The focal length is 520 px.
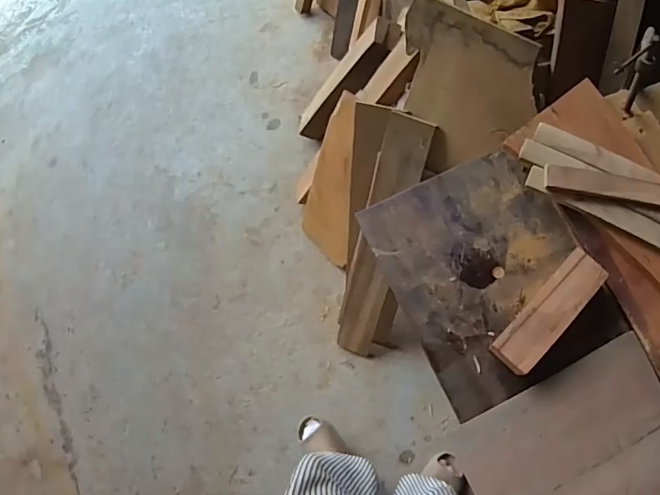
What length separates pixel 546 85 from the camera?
109.9 centimetres

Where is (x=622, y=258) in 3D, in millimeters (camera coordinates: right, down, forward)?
(405, 7, 635)

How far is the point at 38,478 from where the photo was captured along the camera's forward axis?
1536mm

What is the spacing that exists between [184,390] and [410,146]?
1.01 meters

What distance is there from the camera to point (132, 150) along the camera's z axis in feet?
6.16

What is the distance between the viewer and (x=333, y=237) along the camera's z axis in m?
1.46

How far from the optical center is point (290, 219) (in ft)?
5.33

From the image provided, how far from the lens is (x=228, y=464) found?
4.677ft

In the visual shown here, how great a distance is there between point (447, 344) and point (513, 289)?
0.12 m

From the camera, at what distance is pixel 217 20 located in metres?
2.01

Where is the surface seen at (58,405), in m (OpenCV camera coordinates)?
(-0.990, 0.527, 1.600)

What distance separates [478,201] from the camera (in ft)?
2.36

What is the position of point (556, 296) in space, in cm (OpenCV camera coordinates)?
(29.1, 6.0, 61.8)

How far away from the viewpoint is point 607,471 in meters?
0.56

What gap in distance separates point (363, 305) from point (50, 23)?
239.7cm

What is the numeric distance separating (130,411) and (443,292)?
4.123ft
